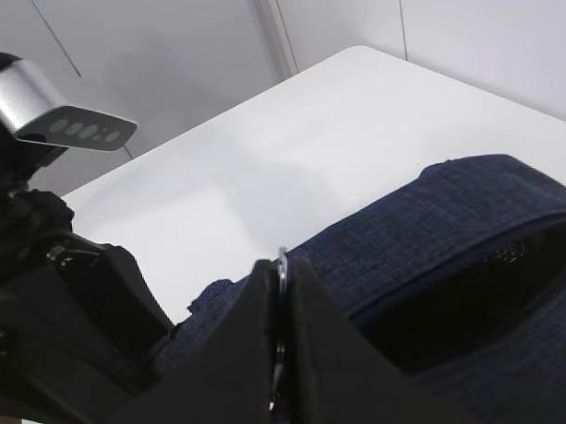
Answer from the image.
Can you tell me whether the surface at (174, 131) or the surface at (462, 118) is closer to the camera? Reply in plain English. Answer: The surface at (462, 118) is nearer.
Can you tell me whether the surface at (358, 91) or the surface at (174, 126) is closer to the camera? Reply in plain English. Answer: The surface at (358, 91) is nearer.
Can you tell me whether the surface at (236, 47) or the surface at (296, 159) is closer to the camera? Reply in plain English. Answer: The surface at (296, 159) is nearer.
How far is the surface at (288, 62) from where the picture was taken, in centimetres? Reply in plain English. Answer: Close to 108.8 centimeters.
